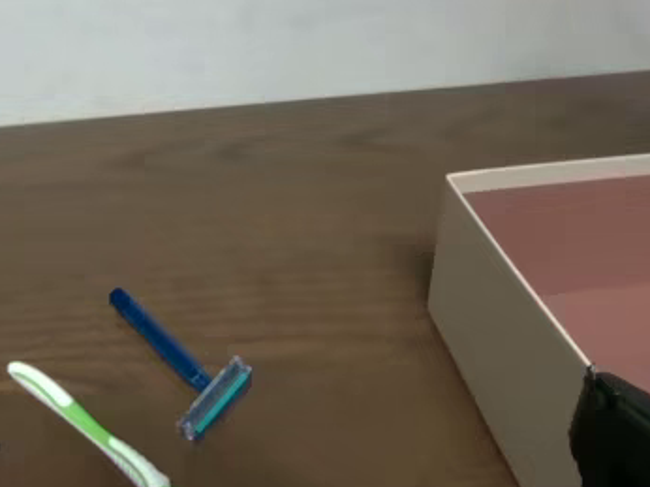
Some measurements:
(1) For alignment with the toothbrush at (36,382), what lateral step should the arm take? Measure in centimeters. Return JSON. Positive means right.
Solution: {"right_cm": -11.7}
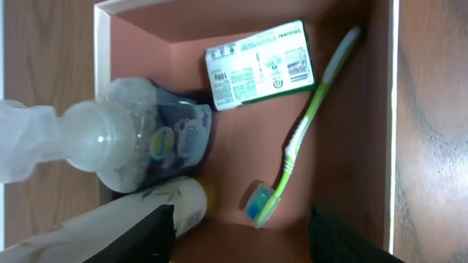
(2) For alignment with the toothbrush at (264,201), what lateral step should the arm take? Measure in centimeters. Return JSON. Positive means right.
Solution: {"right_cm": 2.6}
